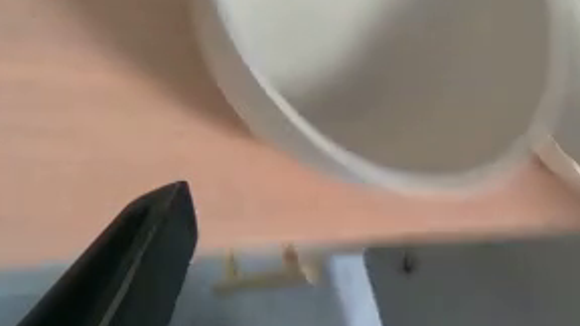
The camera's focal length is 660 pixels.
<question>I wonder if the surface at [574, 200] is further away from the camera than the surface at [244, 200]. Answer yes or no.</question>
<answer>yes</answer>
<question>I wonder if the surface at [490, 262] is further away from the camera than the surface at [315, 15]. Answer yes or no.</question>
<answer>yes</answer>
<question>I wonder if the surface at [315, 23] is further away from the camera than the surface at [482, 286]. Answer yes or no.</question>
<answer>no</answer>
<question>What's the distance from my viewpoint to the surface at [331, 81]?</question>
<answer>273 mm</answer>
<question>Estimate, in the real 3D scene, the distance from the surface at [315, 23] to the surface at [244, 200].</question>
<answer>84 mm</answer>
